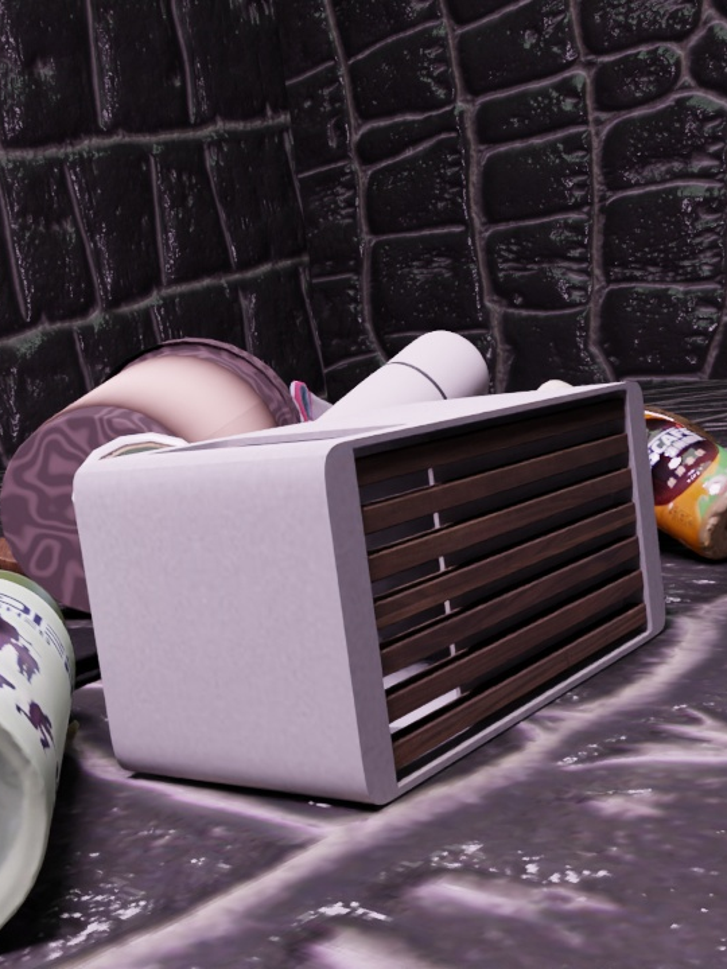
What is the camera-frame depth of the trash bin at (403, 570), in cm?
49.8
